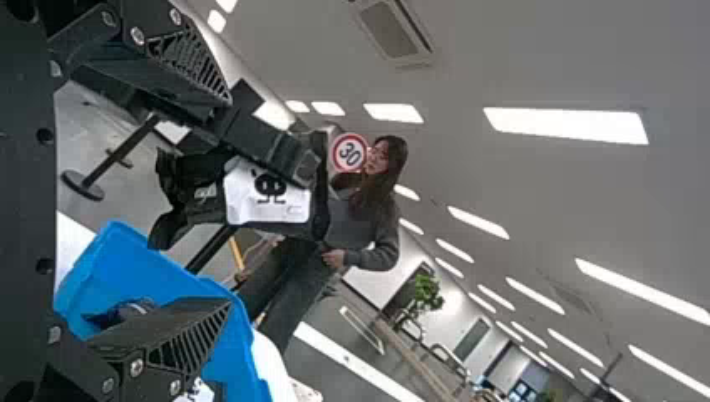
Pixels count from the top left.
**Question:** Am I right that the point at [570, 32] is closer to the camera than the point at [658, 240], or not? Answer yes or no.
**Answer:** yes

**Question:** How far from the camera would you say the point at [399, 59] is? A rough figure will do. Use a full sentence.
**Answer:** The distance from the camera to the point at [399, 59] is 3.5 meters.

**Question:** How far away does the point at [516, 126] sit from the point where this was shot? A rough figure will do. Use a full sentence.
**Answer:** The point at [516, 126] has a depth from the camera of 3.0 meters.

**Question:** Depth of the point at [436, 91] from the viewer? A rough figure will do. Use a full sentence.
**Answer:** Looking through the camera, the point at [436, 91] is about 3.5 meters away.

